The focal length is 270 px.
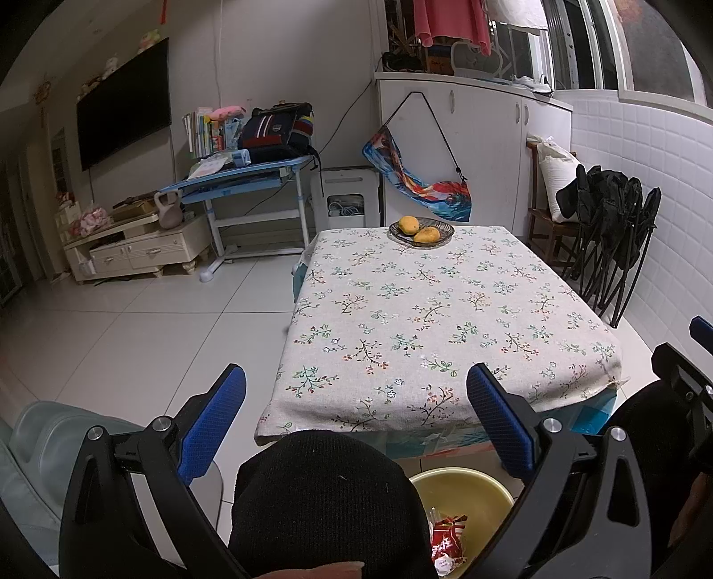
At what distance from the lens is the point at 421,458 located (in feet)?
1.126

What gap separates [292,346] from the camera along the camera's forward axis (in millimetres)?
338

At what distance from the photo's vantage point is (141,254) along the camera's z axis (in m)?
1.403

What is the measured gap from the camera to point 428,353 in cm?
31.8

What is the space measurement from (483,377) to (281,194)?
1636 millimetres

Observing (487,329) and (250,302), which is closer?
(487,329)

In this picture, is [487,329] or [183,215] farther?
[183,215]

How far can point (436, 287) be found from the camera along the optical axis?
1.451 feet

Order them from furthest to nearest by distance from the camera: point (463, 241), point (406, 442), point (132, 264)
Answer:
1. point (132, 264)
2. point (463, 241)
3. point (406, 442)

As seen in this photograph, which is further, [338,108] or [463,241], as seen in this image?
[338,108]

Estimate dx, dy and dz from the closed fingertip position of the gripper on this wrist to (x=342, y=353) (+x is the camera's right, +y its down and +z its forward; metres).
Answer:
(-0.015, 0.043, 0.197)

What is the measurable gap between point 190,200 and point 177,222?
12.45 inches

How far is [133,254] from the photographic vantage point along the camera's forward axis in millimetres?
1403

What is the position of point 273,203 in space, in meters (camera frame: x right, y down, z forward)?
(-0.493, -0.522, 1.564)

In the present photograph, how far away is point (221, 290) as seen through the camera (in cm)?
131.8

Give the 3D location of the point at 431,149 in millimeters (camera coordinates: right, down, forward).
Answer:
(391, -712, 1228)

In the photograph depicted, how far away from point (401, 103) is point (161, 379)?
63.17 inches

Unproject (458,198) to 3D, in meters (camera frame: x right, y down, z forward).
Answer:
(0.543, -0.476, 1.307)

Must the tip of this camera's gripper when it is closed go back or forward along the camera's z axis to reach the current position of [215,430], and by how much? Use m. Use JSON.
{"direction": "back", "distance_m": 0.054}

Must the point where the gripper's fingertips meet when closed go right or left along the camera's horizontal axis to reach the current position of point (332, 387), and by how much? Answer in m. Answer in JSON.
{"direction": "left", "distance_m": 0.024}

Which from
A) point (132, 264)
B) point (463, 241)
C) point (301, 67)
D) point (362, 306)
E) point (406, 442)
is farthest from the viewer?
point (132, 264)

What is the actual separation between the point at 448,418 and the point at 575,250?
1467 mm

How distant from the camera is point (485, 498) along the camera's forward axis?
1.010 ft

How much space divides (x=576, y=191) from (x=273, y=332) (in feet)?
4.750

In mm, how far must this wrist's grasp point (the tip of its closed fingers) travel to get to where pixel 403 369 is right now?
184

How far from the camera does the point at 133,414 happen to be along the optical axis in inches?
25.81

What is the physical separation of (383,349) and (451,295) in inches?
6.44
